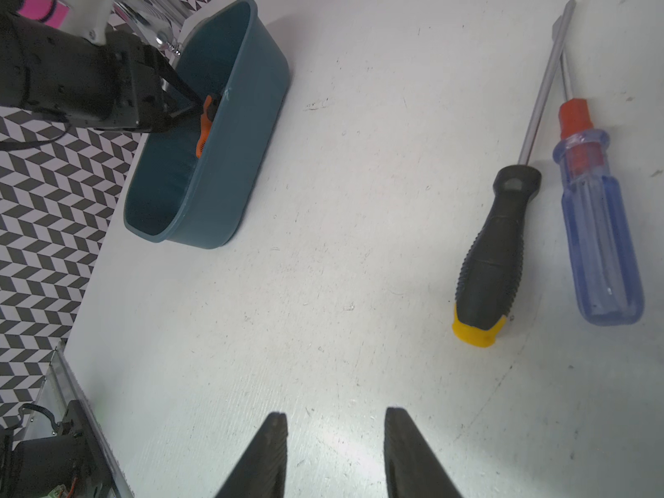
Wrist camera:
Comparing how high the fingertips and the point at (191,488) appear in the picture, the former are higher.
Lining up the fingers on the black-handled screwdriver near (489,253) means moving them 3.1 inches right and 1.2 inches up.
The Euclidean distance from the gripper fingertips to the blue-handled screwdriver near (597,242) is 5.0 inches.
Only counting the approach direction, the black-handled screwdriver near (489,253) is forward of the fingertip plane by 2.3 inches.
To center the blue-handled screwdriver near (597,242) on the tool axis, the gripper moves 4.4 inches right and 1.7 inches up.
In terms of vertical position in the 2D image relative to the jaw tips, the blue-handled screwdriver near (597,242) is further up.
